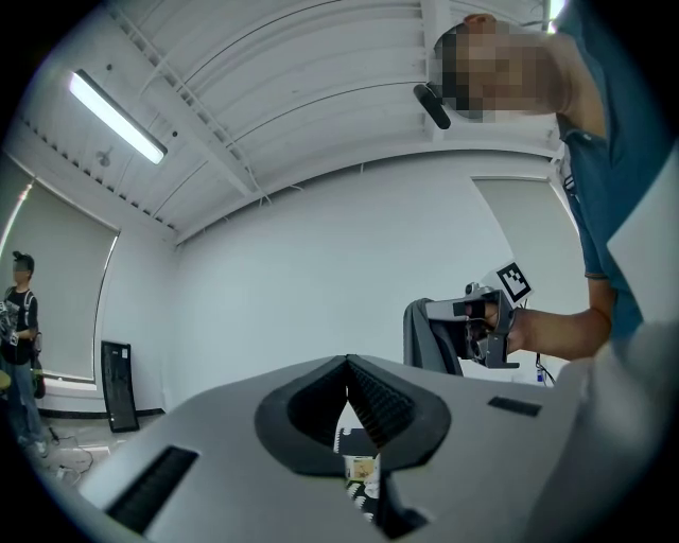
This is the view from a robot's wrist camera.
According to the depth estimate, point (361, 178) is 1.384 metres from the camera.
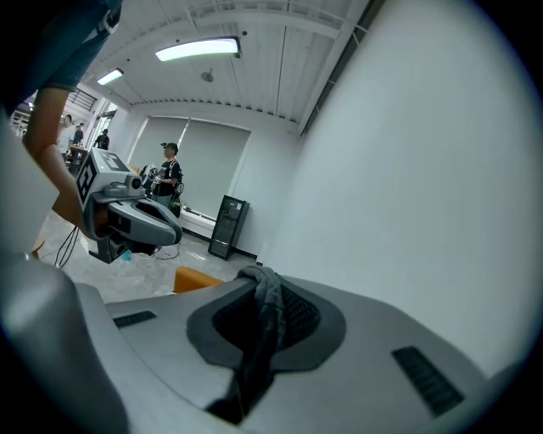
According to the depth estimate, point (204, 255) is 1.909 metres from the camera.
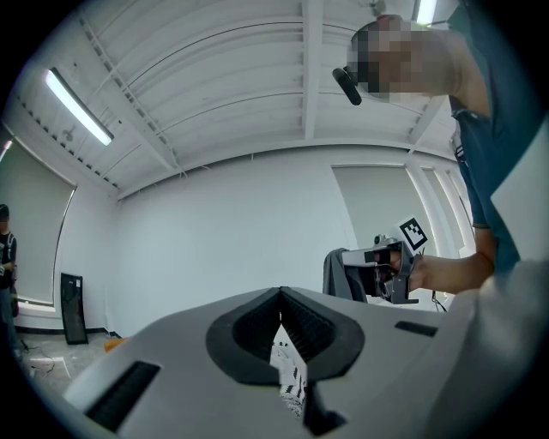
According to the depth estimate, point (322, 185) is 1.369 metres from the camera.
